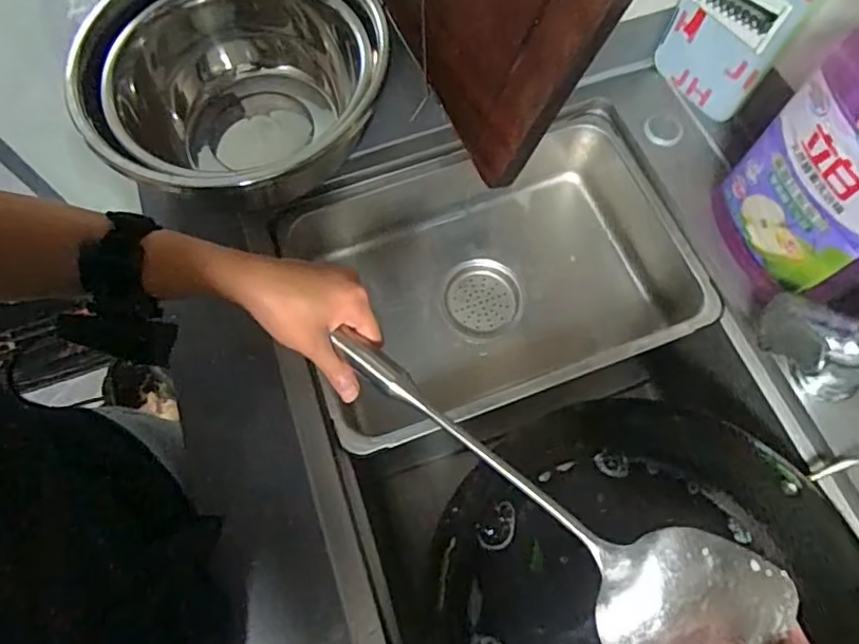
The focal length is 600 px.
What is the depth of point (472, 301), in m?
0.551
